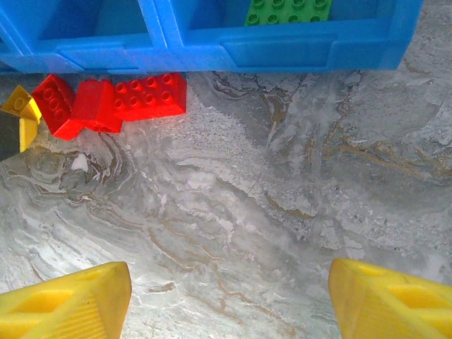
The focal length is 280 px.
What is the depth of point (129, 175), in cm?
25.3
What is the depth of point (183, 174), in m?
0.236
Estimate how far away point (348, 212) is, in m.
0.191
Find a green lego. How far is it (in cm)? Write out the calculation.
Location: (264, 12)
Edges: (248, 13), (328, 13)
Size in the image = 328 − 248 = 80 px
True size ≈ 6.2 cm
Distance = focal length × true size ÷ size in the image = 280 × 6.2 ÷ 80 = 21.7 cm
